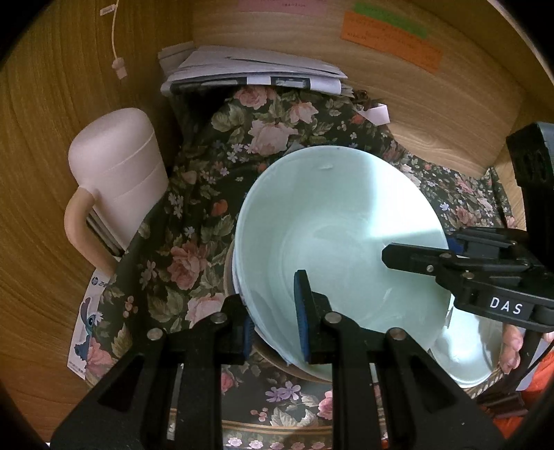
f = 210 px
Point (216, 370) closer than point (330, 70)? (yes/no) yes
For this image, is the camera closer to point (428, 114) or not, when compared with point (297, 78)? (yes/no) no
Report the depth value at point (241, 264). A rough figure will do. approximately 9 centimeters
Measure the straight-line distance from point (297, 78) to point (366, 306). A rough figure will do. approximately 23 centimeters
